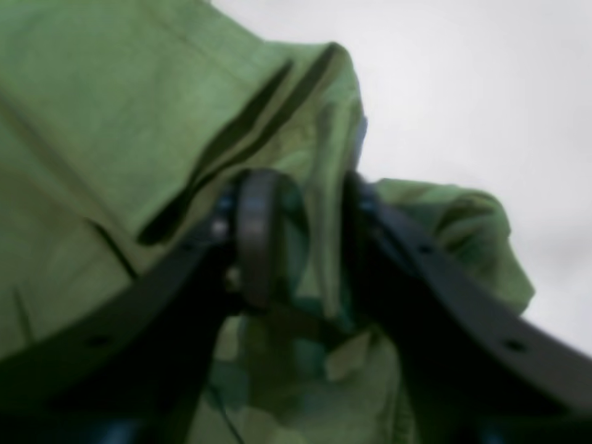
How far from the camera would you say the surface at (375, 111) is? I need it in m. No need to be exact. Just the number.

0.12

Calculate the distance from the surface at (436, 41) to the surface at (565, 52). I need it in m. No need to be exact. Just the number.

0.04

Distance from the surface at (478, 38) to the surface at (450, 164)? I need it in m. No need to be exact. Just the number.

0.04

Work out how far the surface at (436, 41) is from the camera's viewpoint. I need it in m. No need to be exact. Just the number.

0.11

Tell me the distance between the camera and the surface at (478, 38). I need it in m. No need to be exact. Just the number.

0.10

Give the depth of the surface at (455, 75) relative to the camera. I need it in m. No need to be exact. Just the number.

0.11

